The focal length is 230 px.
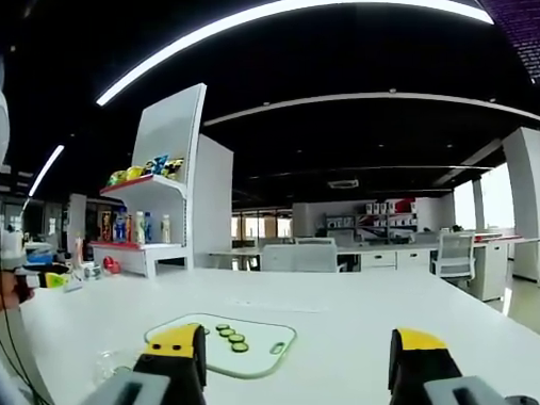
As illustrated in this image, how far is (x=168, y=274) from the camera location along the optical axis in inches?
43.91

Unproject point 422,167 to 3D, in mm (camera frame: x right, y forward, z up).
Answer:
(3521, 4355, 902)

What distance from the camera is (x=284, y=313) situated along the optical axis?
52.9 centimetres

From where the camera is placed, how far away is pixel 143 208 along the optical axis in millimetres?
1451

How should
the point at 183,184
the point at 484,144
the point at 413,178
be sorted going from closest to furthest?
the point at 183,184 < the point at 484,144 < the point at 413,178

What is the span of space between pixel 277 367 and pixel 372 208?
5.54 m

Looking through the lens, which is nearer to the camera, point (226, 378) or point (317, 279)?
point (226, 378)

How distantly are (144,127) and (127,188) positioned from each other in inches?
29.73

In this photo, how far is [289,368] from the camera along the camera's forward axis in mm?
273

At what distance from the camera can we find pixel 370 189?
5.21 meters

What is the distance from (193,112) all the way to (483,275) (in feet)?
11.31

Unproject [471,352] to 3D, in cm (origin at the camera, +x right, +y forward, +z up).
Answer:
(31.1, 18.2, -23.3)

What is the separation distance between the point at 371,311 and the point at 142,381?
0.56m

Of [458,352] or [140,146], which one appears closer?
[458,352]

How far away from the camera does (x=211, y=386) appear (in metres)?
0.22

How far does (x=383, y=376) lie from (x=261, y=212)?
5.60 meters

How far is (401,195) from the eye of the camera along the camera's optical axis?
506.4 cm

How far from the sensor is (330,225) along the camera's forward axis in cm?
539.8

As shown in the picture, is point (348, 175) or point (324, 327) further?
point (348, 175)

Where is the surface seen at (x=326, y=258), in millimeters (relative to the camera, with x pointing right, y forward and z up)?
(313, 1197, -312)

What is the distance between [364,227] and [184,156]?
481.6 centimetres

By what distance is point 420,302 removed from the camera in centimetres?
47.5

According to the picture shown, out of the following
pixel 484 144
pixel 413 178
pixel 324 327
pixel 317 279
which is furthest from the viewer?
pixel 413 178
